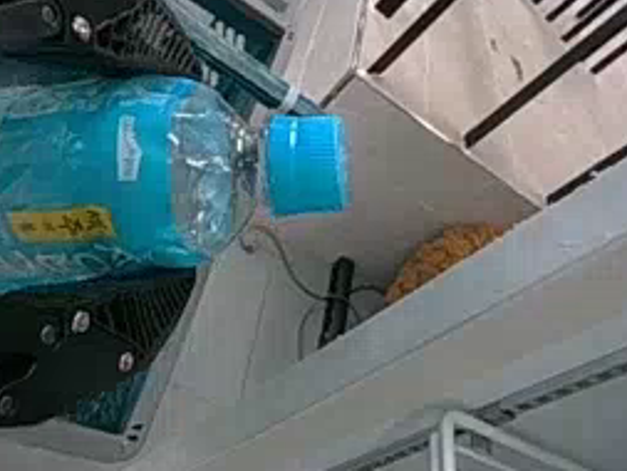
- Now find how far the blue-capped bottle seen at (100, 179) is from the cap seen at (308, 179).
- about 6.0 centimetres
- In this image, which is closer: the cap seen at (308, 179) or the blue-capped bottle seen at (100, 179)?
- the blue-capped bottle
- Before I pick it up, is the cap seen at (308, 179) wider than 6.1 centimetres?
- no
